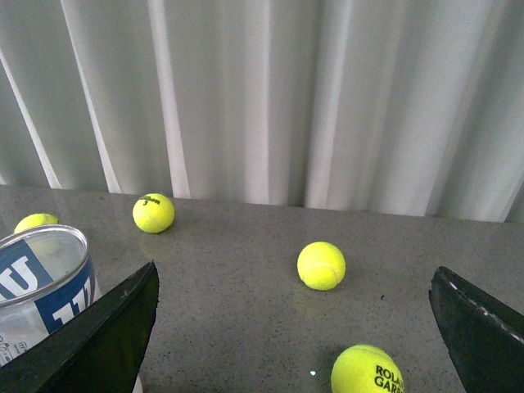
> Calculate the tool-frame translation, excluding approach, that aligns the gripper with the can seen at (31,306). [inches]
5.2 inches to the left; 2.6 inches down
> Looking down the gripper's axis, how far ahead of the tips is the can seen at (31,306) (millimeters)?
about 45 millimeters
